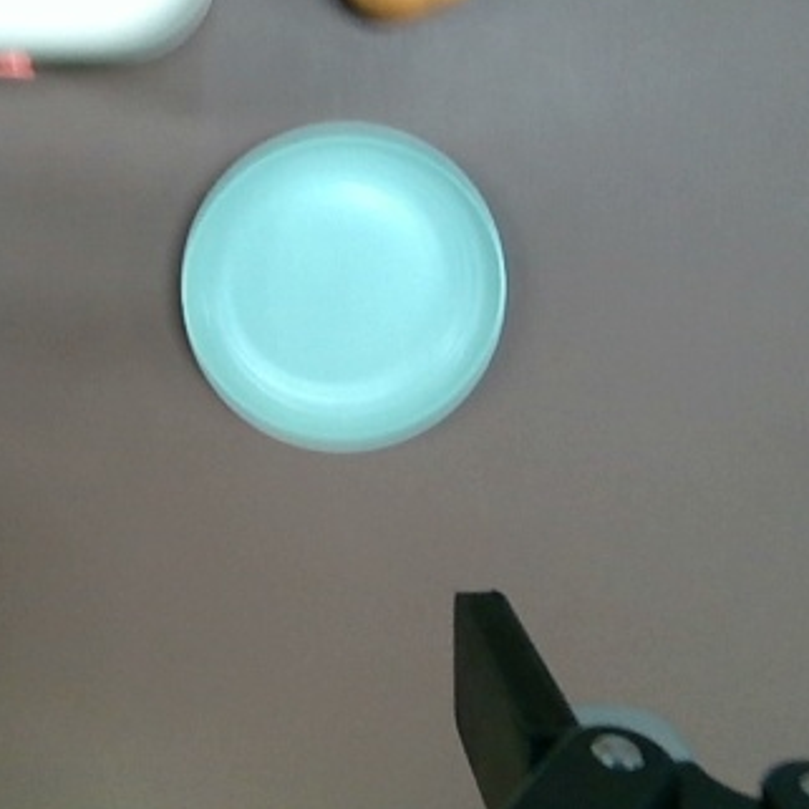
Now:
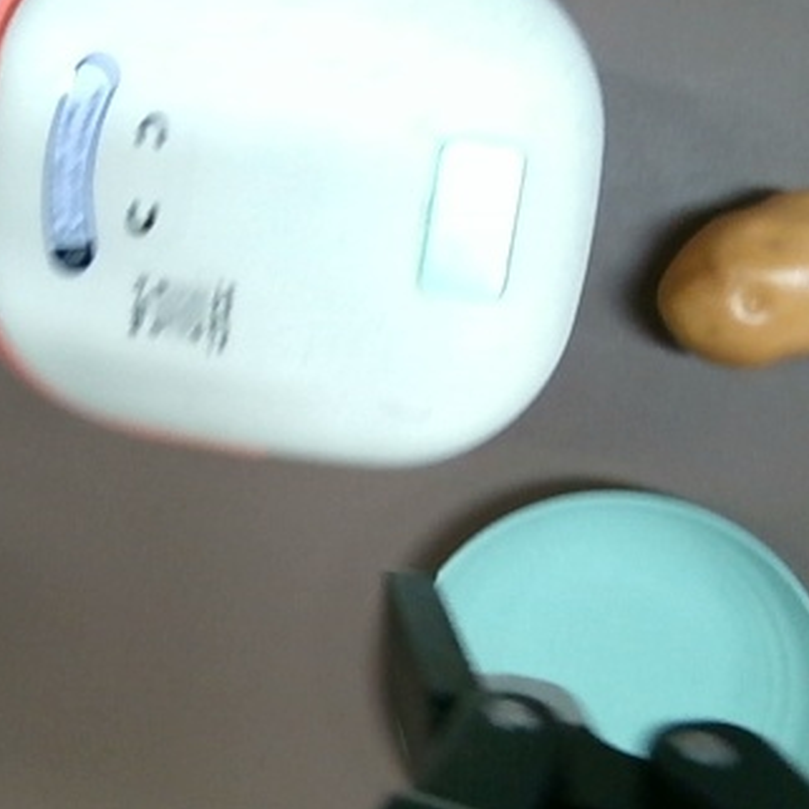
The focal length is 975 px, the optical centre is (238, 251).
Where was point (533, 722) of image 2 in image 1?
on the gripper
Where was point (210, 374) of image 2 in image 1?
out of view
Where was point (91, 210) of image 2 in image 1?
out of view
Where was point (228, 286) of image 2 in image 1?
out of view
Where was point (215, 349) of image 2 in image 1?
out of view
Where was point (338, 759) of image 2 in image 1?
[157, 373]
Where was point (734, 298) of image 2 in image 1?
out of view
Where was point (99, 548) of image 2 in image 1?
out of view
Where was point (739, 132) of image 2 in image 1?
out of view
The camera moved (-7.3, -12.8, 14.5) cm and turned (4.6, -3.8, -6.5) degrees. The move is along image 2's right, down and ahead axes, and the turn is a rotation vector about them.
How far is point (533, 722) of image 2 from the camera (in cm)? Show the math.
Match in image 1: it moves with the camera, so can't triangulate
Depth by eye ≈ 9.9 cm
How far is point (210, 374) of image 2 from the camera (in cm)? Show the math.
Match in image 1: out of view, so can't triangulate
Depth by eye ≈ 29.4 cm
